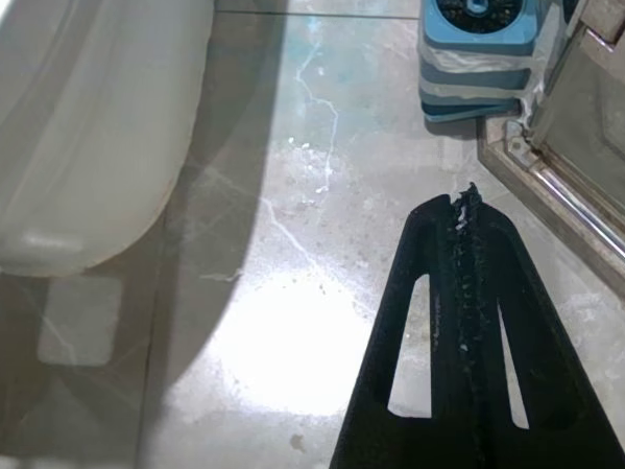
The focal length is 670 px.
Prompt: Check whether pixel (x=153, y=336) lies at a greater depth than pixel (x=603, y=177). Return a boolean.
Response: true

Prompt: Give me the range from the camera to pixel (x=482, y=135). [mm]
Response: 716

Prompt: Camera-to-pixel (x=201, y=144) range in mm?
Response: 755

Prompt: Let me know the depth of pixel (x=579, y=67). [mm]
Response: 518

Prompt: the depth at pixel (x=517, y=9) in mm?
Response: 589

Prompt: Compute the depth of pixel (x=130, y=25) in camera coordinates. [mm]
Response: 619

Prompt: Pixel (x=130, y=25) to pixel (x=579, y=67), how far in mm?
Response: 388

